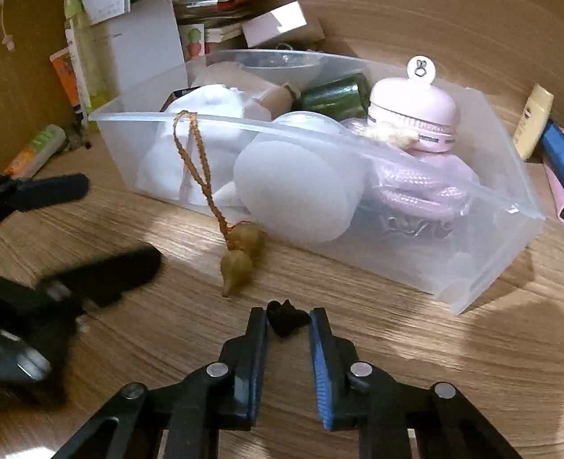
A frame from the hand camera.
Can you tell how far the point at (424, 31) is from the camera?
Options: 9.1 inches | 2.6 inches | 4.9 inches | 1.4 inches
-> 9.1 inches
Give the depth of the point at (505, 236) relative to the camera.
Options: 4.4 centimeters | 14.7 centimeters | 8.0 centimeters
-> 8.0 centimeters
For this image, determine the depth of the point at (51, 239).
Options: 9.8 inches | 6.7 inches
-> 6.7 inches
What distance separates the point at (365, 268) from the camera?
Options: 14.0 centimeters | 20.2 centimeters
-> 14.0 centimeters
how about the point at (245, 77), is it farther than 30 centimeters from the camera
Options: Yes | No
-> No
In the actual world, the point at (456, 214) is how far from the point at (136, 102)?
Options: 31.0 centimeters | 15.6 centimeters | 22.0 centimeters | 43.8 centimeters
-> 22.0 centimeters
